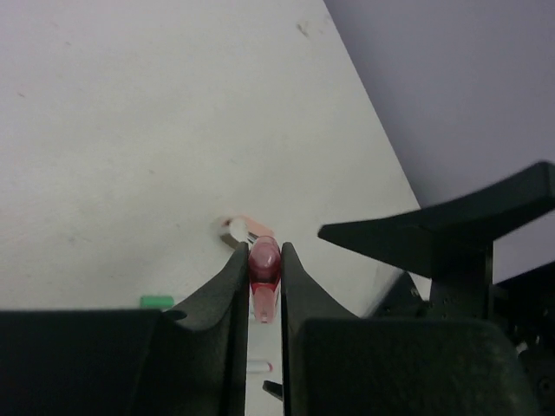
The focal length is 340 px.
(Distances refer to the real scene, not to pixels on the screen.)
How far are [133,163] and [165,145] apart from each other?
0.042 m

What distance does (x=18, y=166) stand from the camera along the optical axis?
0.292 meters

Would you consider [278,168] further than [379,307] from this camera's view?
No

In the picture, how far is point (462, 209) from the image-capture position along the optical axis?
0.175 metres

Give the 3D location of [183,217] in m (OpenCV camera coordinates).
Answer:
(-0.110, 0.008, 0.375)

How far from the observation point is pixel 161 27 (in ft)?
1.320

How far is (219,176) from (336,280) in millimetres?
228

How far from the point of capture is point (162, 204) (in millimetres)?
364

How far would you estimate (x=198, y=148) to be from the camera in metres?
0.402

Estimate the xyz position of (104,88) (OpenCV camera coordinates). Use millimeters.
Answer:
(-186, -127, 349)

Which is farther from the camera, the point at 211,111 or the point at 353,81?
the point at 353,81

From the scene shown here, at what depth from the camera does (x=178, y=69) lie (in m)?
0.405

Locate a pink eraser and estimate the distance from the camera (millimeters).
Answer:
[265, 267], 126 millimeters

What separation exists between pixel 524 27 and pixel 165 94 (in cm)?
53.1

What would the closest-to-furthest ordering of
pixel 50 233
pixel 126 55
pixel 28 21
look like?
1. pixel 50 233
2. pixel 28 21
3. pixel 126 55

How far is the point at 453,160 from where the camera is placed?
0.653 m

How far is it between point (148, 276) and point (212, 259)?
0.072 metres

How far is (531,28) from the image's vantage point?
499 millimetres
